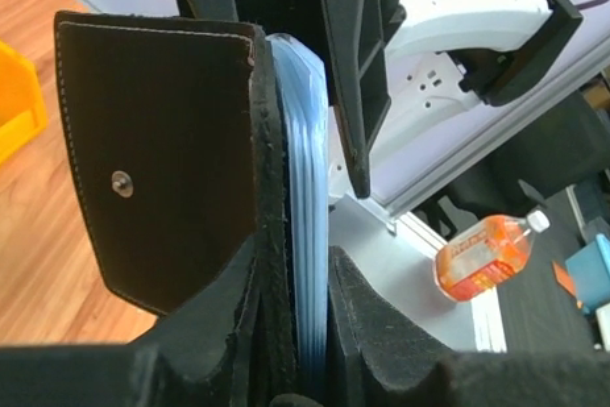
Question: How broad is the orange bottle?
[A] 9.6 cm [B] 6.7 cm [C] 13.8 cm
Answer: [A] 9.6 cm

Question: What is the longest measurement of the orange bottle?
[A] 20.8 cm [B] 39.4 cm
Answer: [A] 20.8 cm

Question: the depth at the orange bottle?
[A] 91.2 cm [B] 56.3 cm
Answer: [A] 91.2 cm

